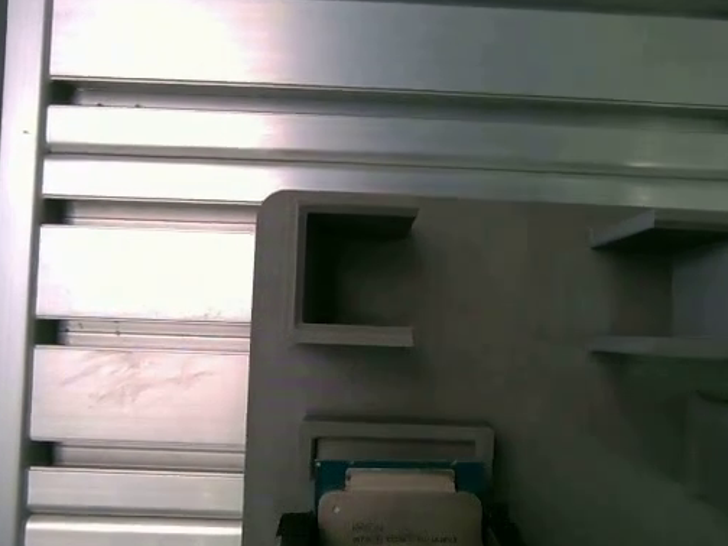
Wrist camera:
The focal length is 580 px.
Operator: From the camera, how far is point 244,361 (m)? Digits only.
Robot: 0.186
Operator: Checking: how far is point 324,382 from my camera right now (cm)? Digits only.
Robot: 17.9
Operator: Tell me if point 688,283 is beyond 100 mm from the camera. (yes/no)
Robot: Yes.
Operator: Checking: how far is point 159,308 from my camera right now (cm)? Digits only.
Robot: 18.8
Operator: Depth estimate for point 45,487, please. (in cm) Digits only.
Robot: 18.2
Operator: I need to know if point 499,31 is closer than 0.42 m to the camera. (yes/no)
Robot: Yes.
